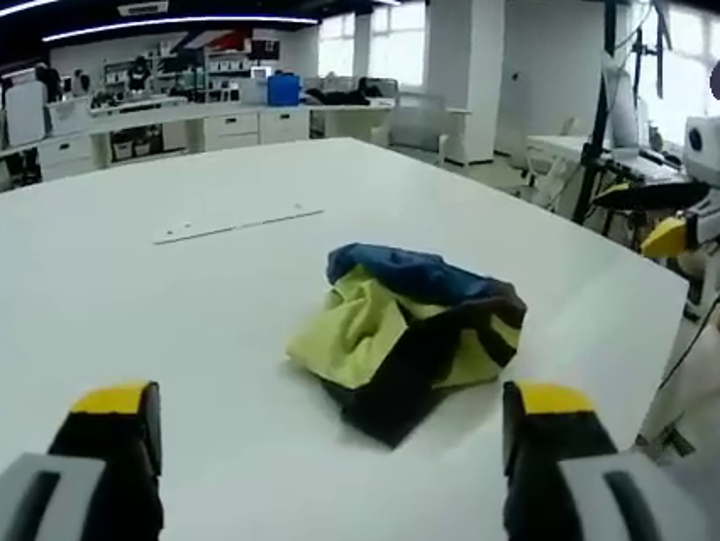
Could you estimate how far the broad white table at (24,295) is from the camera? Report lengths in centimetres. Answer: 33.1cm
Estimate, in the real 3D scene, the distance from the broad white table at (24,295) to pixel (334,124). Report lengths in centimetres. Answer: 274.8cm
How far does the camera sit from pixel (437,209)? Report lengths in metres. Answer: 0.664m
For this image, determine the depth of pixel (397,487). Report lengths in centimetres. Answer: 21.2cm
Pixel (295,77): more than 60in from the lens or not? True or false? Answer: true
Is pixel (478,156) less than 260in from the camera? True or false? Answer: true
